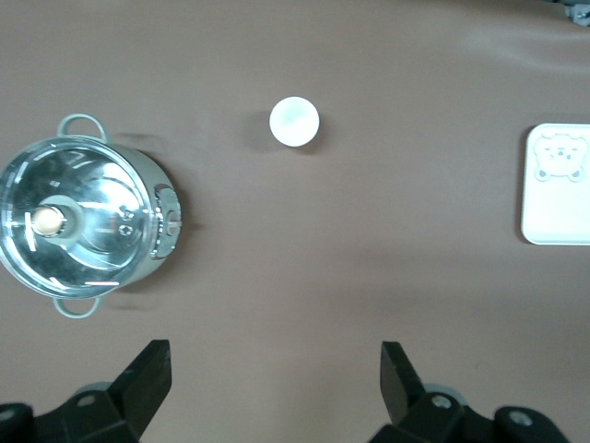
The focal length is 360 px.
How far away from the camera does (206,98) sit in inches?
25.38

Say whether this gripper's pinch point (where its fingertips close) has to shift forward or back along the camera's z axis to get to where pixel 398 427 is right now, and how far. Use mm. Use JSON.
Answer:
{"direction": "back", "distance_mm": 77}

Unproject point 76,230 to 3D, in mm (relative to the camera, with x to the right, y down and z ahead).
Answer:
(-308, 7, 494)

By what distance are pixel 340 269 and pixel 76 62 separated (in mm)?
610

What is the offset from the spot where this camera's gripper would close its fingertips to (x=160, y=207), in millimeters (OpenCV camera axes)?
(-200, -90, 383)

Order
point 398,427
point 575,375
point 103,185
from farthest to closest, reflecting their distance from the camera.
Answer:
1. point 575,375
2. point 103,185
3. point 398,427

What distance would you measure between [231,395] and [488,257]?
554mm

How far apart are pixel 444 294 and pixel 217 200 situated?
461 millimetres

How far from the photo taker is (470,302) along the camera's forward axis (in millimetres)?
674

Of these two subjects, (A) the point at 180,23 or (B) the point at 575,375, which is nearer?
(A) the point at 180,23

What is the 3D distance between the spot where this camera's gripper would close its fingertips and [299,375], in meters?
0.563

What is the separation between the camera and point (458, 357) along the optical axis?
0.681 metres

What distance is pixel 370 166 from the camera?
2.151ft

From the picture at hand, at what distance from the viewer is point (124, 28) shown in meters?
0.634

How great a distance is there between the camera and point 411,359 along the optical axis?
680mm

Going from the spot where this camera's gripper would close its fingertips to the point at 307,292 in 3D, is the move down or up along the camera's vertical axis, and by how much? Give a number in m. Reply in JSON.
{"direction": "down", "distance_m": 0.062}

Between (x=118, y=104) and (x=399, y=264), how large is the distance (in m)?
0.593

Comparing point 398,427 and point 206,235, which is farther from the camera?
point 206,235

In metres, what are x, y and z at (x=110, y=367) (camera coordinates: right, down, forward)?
(-0.359, 0.271, 0.677)

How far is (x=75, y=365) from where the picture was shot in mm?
675

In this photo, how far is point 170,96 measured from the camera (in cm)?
64.4

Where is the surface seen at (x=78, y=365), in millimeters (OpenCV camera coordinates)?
(-418, 268, 676)

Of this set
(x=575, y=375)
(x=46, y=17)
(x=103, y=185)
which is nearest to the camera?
(x=103, y=185)

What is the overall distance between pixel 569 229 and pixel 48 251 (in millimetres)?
913

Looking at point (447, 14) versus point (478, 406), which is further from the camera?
point (478, 406)

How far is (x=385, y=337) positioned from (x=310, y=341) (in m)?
0.144

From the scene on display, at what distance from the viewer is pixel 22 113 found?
642 mm
